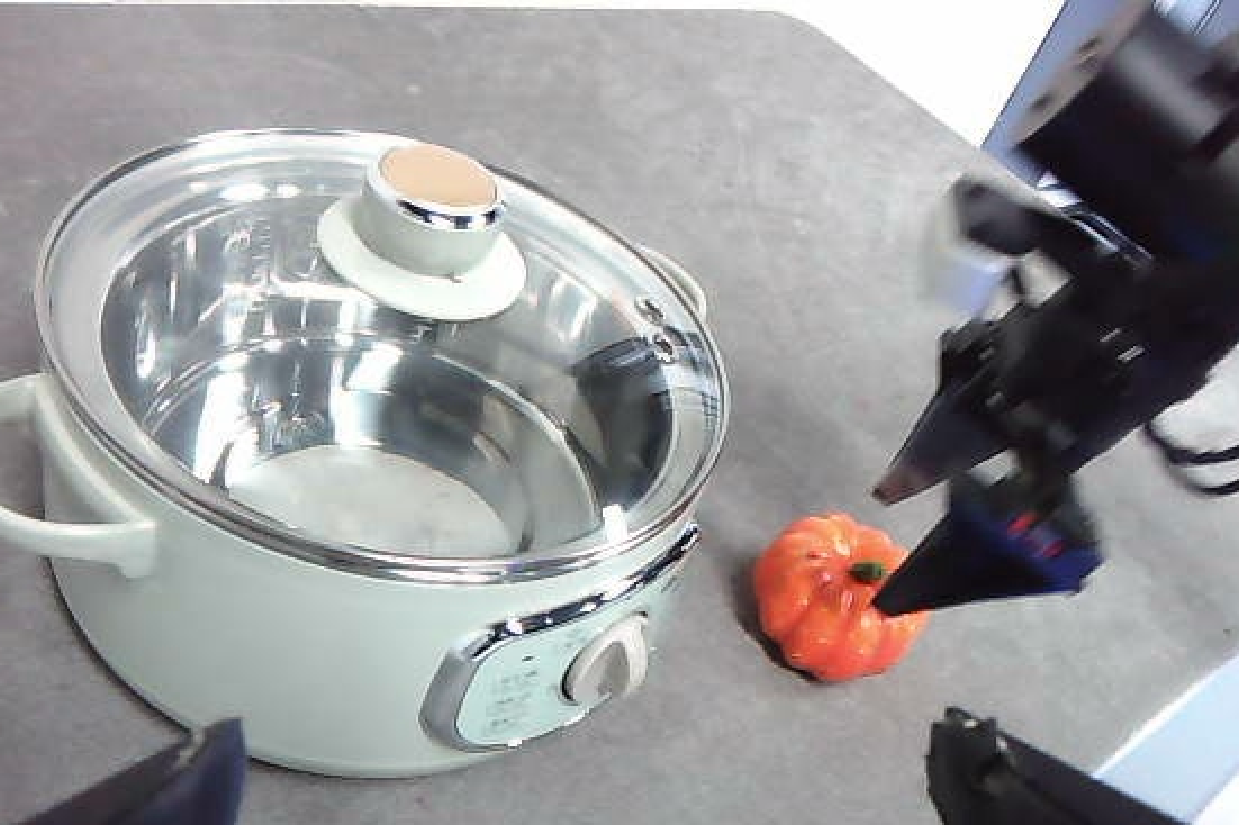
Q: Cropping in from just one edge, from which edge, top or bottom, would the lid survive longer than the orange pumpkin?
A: bottom
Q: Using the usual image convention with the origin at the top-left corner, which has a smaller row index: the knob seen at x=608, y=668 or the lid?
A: the lid
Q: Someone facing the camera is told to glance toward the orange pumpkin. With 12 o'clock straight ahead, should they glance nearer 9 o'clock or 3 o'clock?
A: 9 o'clock
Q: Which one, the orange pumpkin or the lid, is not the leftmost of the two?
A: the orange pumpkin
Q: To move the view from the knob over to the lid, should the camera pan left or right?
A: left
